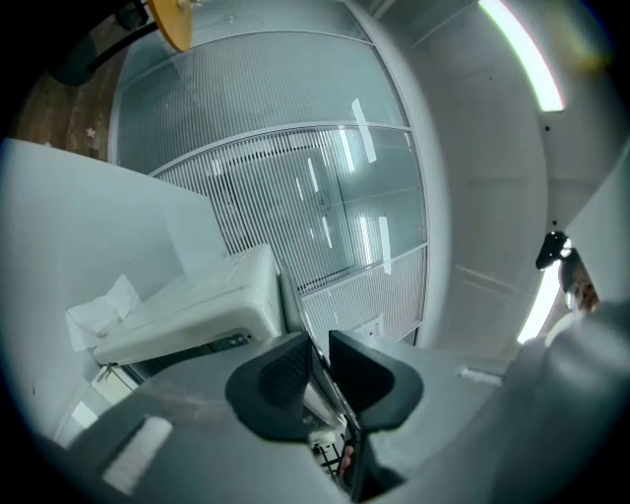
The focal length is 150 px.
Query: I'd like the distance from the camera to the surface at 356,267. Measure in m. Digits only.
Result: 1.077
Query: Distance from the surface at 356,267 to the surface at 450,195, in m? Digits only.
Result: 1.420
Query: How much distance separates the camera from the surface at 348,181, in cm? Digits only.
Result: 91.2
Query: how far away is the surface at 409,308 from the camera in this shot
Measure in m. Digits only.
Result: 1.419
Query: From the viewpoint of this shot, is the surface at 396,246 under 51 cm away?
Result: No
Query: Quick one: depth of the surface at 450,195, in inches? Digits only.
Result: 49.2
